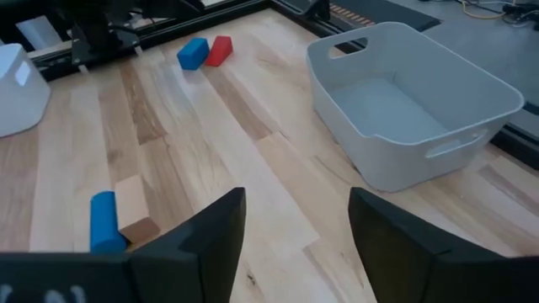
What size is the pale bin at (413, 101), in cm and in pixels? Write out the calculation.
Real size ≈ 20.5 cm
Edges: (364, 27), (463, 166)
Size in the image = √((463 - 364)² + (166 - 27)²) = 171 px
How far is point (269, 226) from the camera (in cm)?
26.8
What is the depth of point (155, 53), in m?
0.55
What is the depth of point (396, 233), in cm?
7.2
